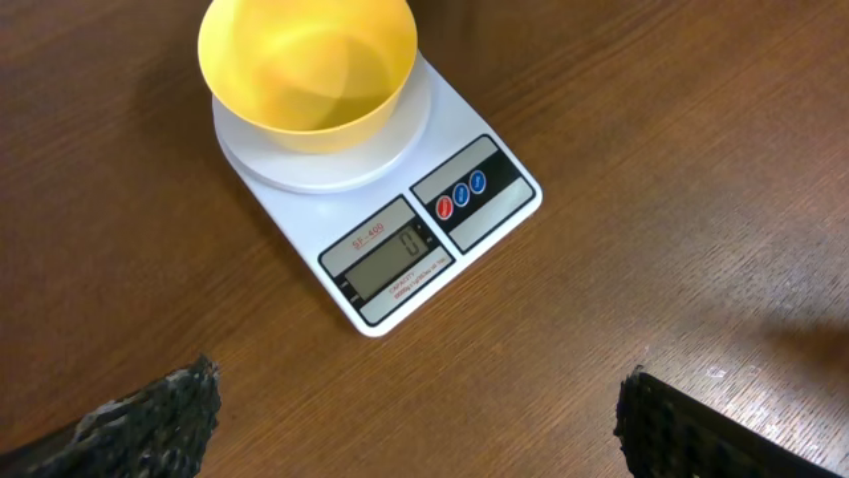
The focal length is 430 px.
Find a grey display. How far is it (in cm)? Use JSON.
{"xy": [402, 250], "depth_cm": 27.3}
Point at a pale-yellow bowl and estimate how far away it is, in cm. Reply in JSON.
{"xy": [308, 60], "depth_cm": 28.3}
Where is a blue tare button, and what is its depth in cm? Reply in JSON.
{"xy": [479, 179], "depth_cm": 28.8}
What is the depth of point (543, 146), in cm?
31.9
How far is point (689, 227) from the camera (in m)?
0.306
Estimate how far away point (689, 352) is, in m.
0.281
